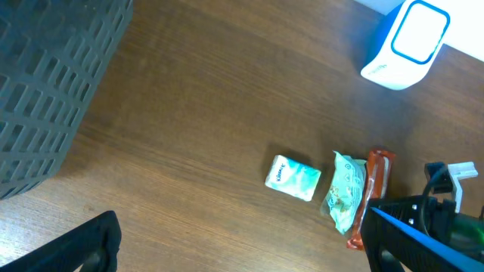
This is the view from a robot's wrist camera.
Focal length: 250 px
<question>Tell me the distance between the camera and the orange-red snack packet at (380,157). Give it in inches.</question>
<answer>About 16.6in from the camera.</answer>
<question>Let me know whether the small teal pack at (293,177) exceeds 1in in width. (Y/N)</question>
<answer>Y</answer>
<question>How far away from the viewer does the small teal pack at (293,177) sit? Give it in inches.</question>
<answer>Around 15.1in.</answer>
